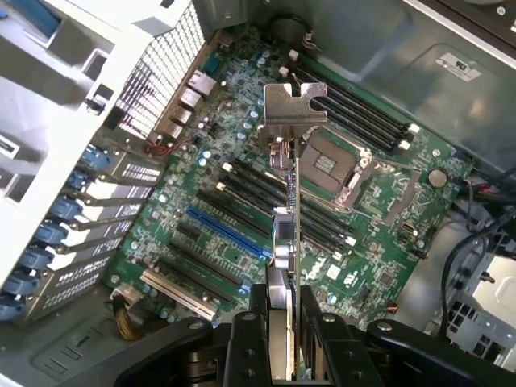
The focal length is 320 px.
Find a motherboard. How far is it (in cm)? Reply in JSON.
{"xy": [380, 175], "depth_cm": 34.0}
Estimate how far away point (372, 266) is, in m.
0.34
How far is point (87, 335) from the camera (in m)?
0.26
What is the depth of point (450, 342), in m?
0.32
